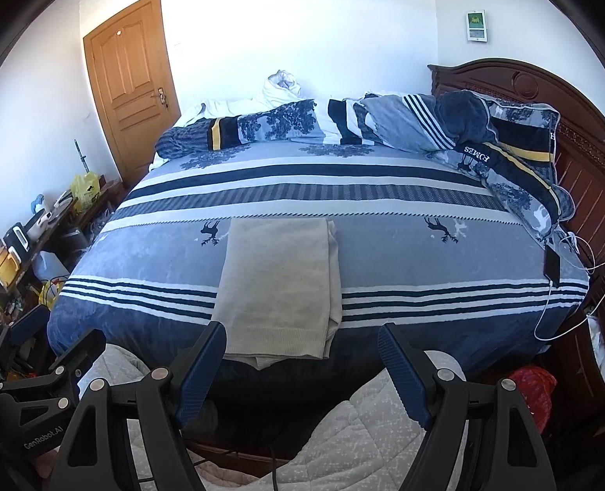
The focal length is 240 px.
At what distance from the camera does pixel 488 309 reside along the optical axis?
37.7 cm

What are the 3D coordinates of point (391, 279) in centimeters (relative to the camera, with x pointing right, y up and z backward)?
(17.9, -6.6, -45.9)

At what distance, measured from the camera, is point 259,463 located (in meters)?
0.266

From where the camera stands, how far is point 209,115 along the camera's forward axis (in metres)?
1.293

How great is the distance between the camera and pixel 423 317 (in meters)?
0.389

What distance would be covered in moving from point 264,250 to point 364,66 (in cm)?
193.4

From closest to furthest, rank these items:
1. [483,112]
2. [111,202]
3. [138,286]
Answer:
[138,286], [483,112], [111,202]

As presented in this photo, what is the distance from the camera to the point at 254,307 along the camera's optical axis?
410mm

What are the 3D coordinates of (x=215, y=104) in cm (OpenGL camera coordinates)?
(-56.6, 93.0, -131.2)

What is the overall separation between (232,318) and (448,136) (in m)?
0.987

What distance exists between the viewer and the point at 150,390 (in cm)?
6.3

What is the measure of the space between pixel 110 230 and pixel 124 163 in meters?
2.004

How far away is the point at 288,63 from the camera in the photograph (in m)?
1.545

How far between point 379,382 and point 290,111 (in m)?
1.186

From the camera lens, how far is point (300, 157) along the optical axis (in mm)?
936

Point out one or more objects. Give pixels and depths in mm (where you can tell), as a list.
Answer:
- cable (549, 294)
- wooden headboard (546, 90)
- beige knit garment (281, 282): 440 mm

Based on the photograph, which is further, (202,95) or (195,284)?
(202,95)

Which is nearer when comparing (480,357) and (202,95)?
(480,357)
